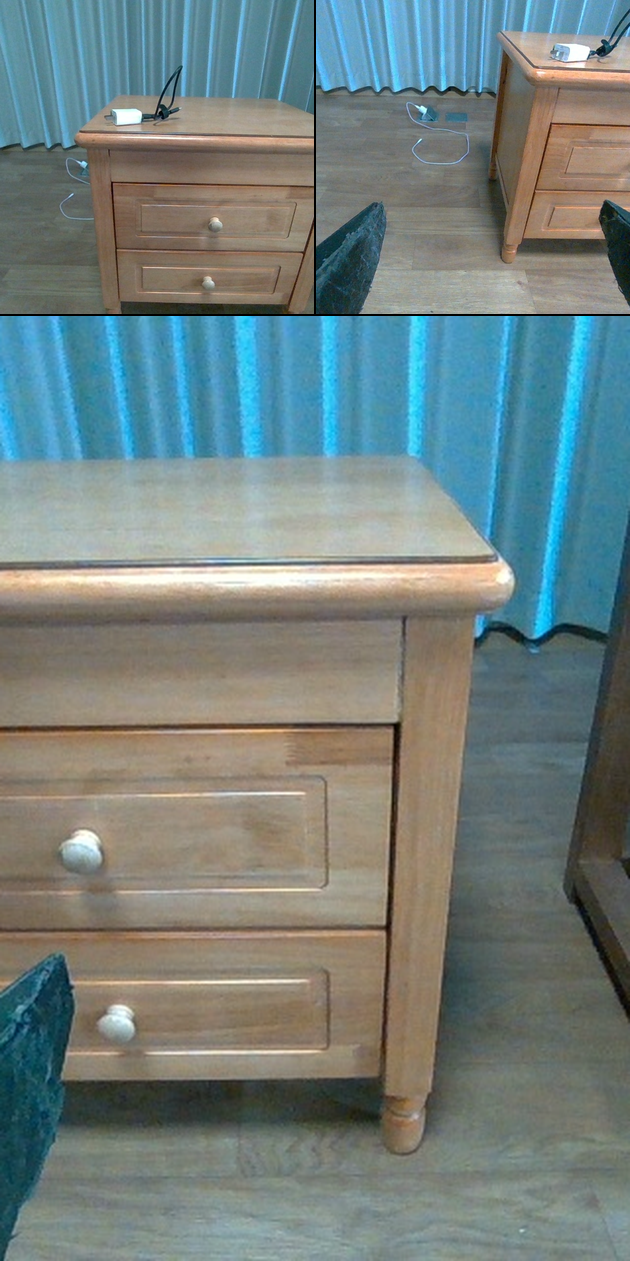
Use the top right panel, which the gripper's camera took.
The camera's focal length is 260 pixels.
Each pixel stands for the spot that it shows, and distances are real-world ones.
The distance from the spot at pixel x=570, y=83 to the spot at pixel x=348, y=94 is 5 ft.
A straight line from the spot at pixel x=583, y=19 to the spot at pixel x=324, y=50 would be 5 ft long.
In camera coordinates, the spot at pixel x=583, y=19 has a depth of 5 ft.
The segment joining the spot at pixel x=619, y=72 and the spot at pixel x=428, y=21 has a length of 4 ft.
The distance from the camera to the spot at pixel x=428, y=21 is 5 ft.
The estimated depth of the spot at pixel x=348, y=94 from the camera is 5 ft.
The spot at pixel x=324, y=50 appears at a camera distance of 5 ft.
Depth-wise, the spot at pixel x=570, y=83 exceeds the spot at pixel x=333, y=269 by 1 ft.
